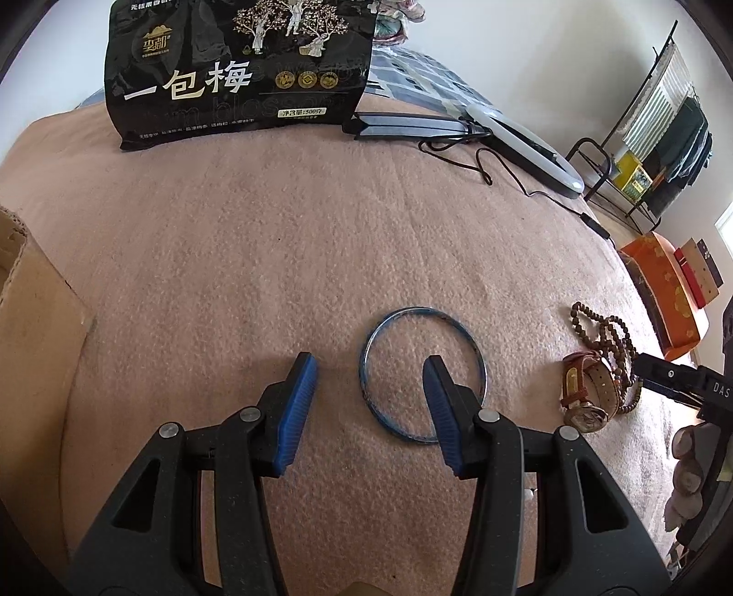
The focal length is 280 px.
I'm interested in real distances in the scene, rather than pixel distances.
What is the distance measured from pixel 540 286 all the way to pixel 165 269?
258 millimetres

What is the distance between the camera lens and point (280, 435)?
0.069 meters

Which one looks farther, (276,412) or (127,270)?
(127,270)

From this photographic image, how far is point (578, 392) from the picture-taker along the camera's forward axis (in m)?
0.131

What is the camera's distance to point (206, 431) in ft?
0.225

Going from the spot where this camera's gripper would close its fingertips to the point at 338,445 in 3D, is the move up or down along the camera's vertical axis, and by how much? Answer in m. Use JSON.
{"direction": "down", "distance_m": 0.030}

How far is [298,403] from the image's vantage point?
0.087 meters

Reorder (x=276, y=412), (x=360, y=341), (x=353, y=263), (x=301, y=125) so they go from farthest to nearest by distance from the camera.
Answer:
(x=301, y=125)
(x=353, y=263)
(x=360, y=341)
(x=276, y=412)

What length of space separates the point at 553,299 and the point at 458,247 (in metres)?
0.095

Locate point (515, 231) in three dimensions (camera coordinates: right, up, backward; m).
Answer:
(0.135, 0.052, -0.230)

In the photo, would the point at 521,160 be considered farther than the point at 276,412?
Yes

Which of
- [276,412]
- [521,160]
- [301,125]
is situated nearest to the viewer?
[276,412]

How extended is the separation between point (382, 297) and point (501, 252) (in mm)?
117

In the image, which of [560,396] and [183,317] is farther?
[560,396]

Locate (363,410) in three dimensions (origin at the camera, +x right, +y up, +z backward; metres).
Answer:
(-0.002, -0.052, -0.115)

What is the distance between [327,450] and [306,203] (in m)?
0.142

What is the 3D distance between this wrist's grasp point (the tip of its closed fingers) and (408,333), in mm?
27

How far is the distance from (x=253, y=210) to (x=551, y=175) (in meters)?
0.390

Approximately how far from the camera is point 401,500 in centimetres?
9.5

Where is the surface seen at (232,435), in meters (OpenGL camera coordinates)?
(-0.037, -0.040, -0.064)

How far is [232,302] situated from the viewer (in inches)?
4.88

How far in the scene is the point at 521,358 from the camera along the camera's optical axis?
6.02 inches

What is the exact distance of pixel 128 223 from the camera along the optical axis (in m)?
0.127

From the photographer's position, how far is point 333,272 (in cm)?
15.0

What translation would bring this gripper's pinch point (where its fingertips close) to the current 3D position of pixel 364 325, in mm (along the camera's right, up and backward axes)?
(-1, 17, -7)

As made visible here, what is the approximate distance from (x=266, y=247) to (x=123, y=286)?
0.281 feet

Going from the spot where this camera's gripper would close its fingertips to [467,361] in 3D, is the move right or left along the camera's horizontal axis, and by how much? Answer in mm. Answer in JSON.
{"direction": "right", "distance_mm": 54}
